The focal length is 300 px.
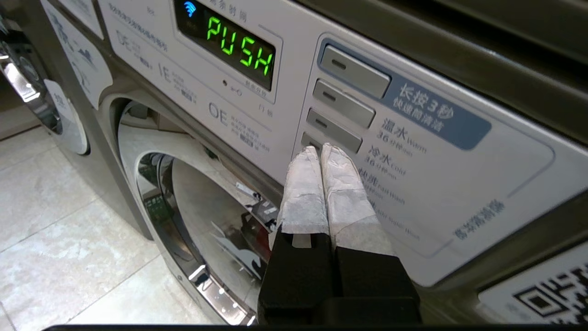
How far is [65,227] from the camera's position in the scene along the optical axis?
102.7 centimetres

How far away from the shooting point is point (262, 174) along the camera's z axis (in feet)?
0.600

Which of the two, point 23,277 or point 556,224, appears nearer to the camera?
point 556,224

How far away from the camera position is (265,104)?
0.152m

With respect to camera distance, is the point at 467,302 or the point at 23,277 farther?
the point at 23,277

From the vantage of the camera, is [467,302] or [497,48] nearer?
[497,48]

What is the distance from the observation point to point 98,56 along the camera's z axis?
285 millimetres

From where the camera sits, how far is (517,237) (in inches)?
4.38

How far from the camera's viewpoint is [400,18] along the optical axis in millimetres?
100

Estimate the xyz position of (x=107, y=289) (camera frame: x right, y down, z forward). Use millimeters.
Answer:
(-588, 393, 923)

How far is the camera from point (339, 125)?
0.131 m

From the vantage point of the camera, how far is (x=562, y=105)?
8.8 centimetres

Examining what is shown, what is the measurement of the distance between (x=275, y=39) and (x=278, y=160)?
0.066m

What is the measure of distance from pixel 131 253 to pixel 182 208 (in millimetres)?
591

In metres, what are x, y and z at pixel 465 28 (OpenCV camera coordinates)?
(0.051, -0.041, 0.089)

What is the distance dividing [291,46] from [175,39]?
0.083 metres

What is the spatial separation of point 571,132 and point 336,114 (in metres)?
0.077

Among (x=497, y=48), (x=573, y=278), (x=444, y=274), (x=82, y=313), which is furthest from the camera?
(x=82, y=313)

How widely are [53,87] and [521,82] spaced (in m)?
0.754

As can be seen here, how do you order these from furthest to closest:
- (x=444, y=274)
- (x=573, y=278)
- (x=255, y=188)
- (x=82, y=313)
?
(x=82, y=313)
(x=255, y=188)
(x=444, y=274)
(x=573, y=278)

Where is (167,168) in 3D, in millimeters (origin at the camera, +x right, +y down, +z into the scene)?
(-213, 7, 498)

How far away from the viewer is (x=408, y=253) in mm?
148

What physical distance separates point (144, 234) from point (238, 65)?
40.43 inches
